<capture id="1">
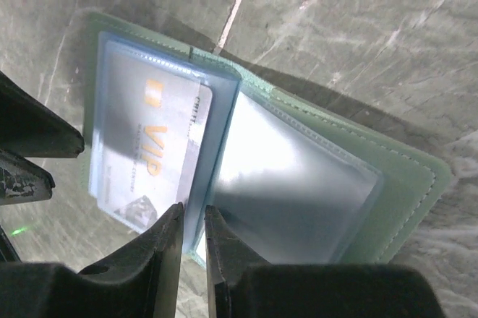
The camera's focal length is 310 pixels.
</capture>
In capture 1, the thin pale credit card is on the left.
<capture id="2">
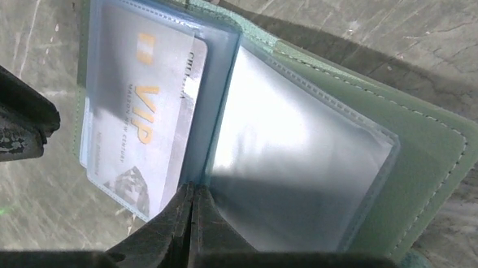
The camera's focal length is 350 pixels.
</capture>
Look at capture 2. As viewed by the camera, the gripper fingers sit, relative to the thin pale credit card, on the right.
